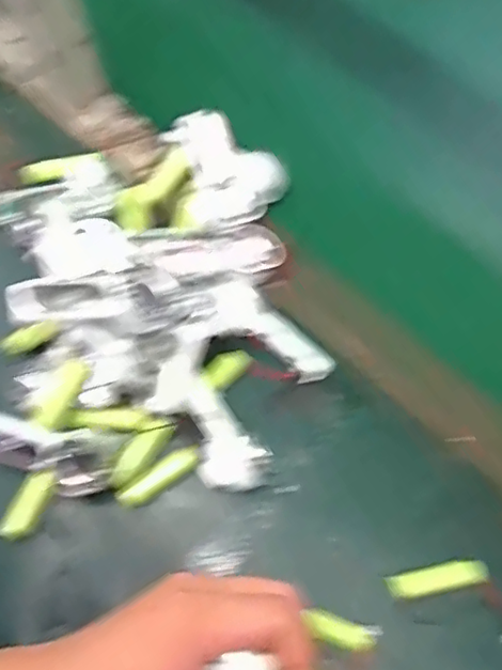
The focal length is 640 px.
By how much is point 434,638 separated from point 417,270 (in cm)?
34.9

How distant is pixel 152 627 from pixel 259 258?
0.866 ft

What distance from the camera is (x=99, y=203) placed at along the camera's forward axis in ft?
1.628

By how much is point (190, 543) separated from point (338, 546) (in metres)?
0.097

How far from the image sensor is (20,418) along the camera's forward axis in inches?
16.42

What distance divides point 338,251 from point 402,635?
358 mm

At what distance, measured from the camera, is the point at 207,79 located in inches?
24.87

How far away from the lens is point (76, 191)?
0.498 meters

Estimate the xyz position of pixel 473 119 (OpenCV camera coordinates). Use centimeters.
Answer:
(20.1, -19.0, 58.4)

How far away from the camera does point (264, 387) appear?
441mm

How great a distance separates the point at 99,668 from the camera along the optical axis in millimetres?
274

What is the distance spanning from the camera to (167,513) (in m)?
0.421

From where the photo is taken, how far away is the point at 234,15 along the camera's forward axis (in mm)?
628

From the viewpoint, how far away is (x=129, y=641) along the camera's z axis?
10.96 inches

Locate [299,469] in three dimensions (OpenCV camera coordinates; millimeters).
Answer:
(34, 92, 425)

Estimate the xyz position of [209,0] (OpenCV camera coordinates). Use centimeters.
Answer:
(-3.6, -30.6, 62.9)
